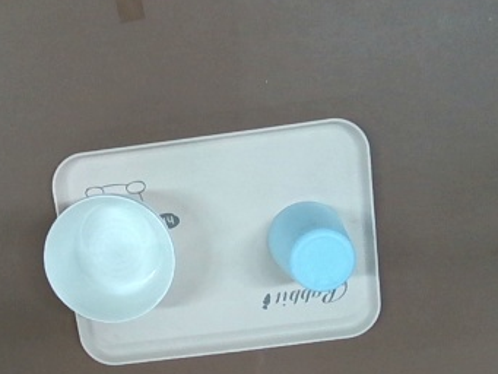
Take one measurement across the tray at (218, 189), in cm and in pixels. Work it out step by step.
Real size ≈ 22.3 cm
Edge pixels: (206, 136), (235, 351)
Apparent size = sqrt((235 - 206)^2 + (351 - 136)^2) = 217 px
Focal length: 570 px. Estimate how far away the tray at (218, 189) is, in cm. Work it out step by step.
Distance = focal length * real size / apparent size = 570 * 22.3 / 217 = 58.6 cm
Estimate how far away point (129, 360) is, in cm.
59.4
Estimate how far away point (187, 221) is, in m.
0.56
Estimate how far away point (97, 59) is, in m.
0.53
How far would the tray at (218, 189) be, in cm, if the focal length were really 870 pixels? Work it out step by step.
Distance = focal length * real size / apparent size = 870 * 22.3 / 217 = 89.4 cm
